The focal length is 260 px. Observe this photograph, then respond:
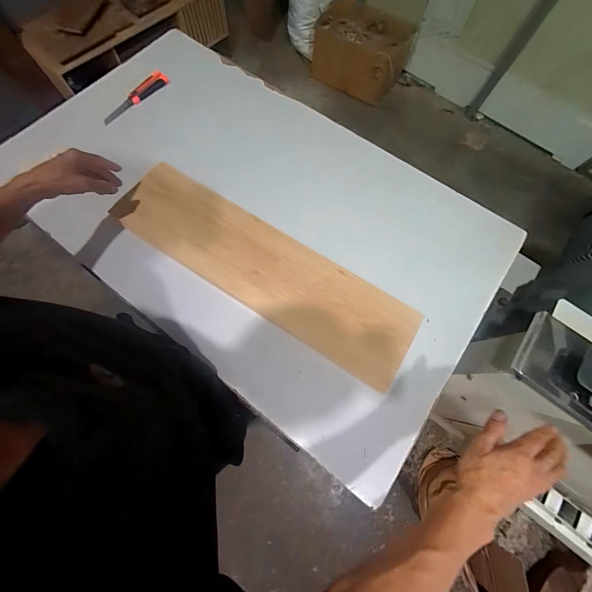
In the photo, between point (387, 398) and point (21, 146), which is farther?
point (21, 146)

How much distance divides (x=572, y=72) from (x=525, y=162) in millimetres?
462

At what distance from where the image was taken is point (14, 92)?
1606mm

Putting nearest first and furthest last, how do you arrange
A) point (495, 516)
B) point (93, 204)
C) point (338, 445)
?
point (495, 516)
point (338, 445)
point (93, 204)

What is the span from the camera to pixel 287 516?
125.4 cm

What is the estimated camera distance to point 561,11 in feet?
4.448

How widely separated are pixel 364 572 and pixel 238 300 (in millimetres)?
434

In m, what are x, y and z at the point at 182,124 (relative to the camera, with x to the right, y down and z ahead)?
(-0.328, -0.497, 0.745)

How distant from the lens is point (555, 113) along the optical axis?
5.343 ft

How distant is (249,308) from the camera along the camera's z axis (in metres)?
0.527

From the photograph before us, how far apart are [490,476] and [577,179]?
239.2 centimetres

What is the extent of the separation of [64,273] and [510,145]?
2.591 metres

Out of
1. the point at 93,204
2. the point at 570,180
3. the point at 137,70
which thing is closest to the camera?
the point at 93,204

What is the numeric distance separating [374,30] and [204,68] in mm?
1659

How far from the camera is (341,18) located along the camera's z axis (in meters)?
1.688

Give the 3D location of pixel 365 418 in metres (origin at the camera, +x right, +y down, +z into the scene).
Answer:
(0.133, 0.235, 0.495)

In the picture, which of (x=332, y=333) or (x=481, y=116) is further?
(x=481, y=116)

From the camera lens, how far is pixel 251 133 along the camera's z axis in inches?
29.82

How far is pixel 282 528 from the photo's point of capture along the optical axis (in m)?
1.223

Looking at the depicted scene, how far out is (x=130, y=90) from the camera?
0.691 m

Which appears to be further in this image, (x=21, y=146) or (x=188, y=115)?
(x=188, y=115)

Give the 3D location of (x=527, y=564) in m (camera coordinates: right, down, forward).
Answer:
(0.743, 0.861, 0.826)

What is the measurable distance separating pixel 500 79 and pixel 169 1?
2068mm
